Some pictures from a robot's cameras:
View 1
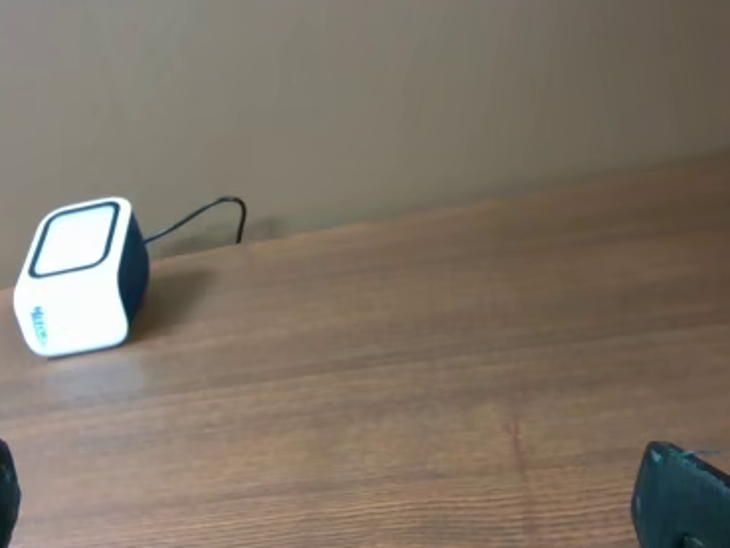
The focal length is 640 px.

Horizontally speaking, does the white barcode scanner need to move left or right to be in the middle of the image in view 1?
Right

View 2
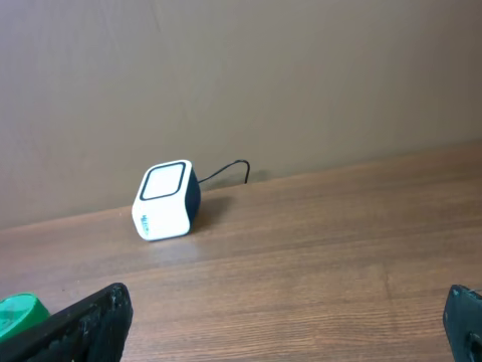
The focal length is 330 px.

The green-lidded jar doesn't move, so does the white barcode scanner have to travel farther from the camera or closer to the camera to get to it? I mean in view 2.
Closer

